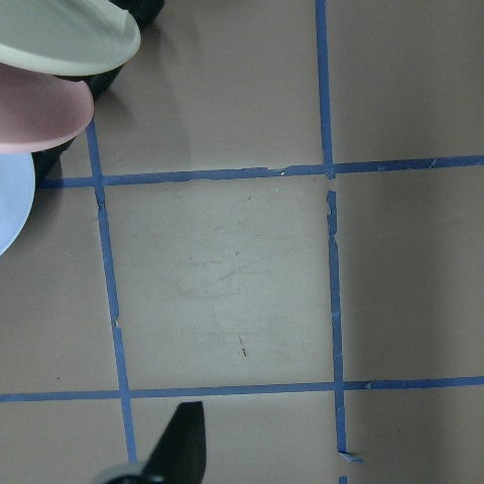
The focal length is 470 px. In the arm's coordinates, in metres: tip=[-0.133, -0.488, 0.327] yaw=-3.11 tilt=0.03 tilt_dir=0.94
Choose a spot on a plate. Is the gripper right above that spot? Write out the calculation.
Plate: pixel (7, 173)
Spot straight below the gripper: (326, 255)
Error right in the picture ~ -0.314 m
Error up in the picture ~ 0.093 m
Picture right, in the arm's axes = (cos(yaw), sin(yaw)) = (cos(-3.11), sin(-3.11)) = (-1.000, -0.032)
Picture up, in the arm's axes = (-sin(yaw), cos(yaw)) = (0.032, -1.000)
Move = error right * picture right + error up * picture up = -0.314 * (-1.000, -0.032) + 0.093 * (0.032, -1.000) = (0.317, -0.083) m
New position = tip + move = (-0.133, -0.488) + (0.317, -0.083) = (0.184, -0.571) m
Distance to move = sqrt(0.317**2 + (-0.083)**2) = 0.328 m
Lined up (within 0.02 m)? 0.328 >= 0.02, so no
